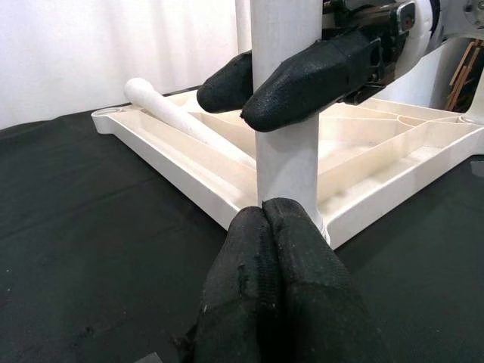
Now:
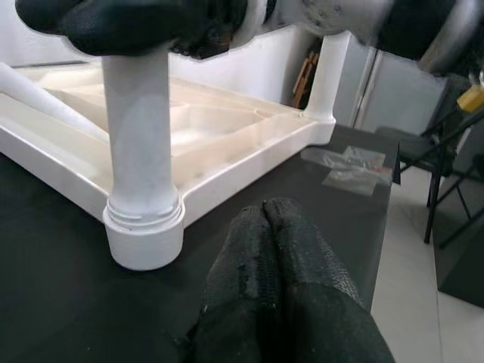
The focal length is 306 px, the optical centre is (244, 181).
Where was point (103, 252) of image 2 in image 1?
hidden
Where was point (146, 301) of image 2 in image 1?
hidden
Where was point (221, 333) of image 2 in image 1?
on the gripper
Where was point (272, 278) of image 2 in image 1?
on the gripper
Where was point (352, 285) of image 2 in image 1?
on the gripper
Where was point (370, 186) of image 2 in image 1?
out of view
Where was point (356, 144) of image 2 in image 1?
out of view
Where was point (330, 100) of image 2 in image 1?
out of view
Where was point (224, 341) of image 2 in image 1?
on the gripper
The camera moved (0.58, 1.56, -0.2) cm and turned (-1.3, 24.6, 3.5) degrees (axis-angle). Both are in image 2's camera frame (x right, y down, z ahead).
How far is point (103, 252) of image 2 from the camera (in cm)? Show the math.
Same point in image 1: hidden, so can't triangulate
Estimated depth ≈ 25.1 cm
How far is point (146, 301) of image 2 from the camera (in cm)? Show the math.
Same point in image 1: hidden, so can't triangulate
Estimated depth ≈ 21.6 cm
